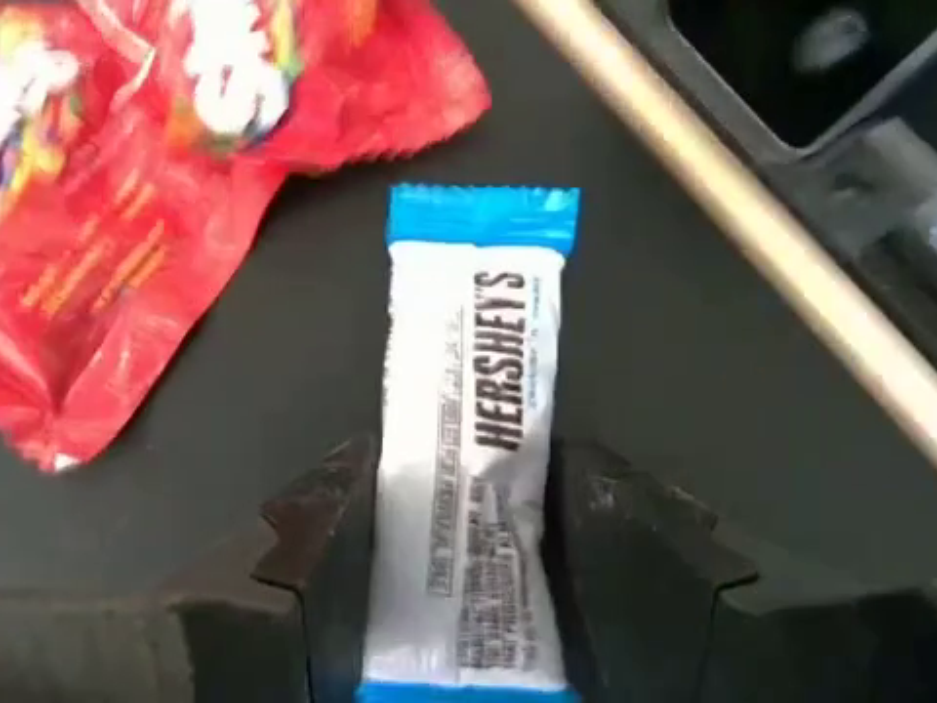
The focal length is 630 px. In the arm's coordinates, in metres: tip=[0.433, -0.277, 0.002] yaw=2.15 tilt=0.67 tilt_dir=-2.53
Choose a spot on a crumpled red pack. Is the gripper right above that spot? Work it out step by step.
Crumpled red pack: at (112, 186)
Where the gripper would land: (476, 467)
Offset right in the image ≈ -0.067 m
Offset up in the image ≈ 0.051 m
Image right, in the arm's axes = (cos(yaw), sin(yaw)) = (cos(2.15), sin(2.15)) = (-0.547, 0.837)
Image up, in the arm's axes = (-sin(yaw), cos(yaw)) = (-0.837, -0.547)
Move = offset right × image right + offset up × image up = -0.067 × (-0.547, 0.837) + 0.051 × (-0.837, -0.547) = (-0.006, -0.084) m
New position = tip + move = (0.433, -0.277) + (-0.006, -0.084) = (0.427, -0.361) m
Distance to move = √((-0.006)² + (-0.084)²) = 0.084 m
Lined up (within 0.02 m)? 0.084 ≥ 0.02, so no
